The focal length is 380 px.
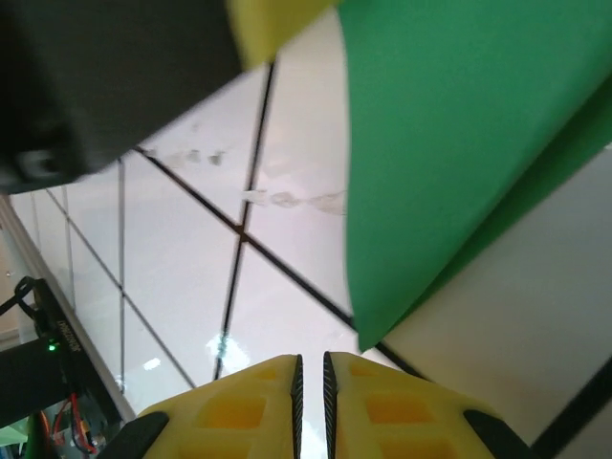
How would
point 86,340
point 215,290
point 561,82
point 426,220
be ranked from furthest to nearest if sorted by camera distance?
point 86,340 → point 215,290 → point 426,220 → point 561,82

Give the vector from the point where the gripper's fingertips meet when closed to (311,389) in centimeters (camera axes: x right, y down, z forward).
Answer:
(0.0, 1.7, 3.0)

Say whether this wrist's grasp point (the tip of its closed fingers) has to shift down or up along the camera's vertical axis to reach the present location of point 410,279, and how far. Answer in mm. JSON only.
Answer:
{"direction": "up", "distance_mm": 24}

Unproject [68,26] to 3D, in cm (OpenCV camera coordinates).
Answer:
(-3.4, -3.0, 5.4)

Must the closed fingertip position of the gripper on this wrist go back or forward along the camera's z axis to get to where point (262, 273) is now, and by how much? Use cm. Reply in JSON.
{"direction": "forward", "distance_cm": 3.5}

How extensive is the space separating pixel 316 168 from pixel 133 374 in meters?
0.23

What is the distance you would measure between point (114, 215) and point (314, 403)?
0.525 ft

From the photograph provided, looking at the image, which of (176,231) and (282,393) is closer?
(282,393)

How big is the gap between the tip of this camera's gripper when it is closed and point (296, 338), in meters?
0.03

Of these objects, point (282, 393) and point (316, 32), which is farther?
point (316, 32)

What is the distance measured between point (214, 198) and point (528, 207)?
10.3 cm

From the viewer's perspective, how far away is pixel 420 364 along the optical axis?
0.302 feet

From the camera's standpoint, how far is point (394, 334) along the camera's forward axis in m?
0.10

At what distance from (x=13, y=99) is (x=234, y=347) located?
0.11 m

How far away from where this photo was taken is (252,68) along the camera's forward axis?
6.4cm

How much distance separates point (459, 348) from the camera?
8.4 cm

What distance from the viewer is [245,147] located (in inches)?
4.75

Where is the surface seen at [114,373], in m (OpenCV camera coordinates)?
(-0.147, 0.107, 0.288)

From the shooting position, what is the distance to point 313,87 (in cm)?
9.7

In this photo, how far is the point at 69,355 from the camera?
34.0 cm

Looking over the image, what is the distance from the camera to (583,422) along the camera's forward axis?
0.07 m

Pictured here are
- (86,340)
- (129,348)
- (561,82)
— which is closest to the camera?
(561,82)

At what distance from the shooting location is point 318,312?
11.3 cm

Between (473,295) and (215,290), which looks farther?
(215,290)

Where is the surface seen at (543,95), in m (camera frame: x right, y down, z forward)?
(0.040, -0.023, 0.063)

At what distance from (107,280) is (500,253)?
0.811 ft
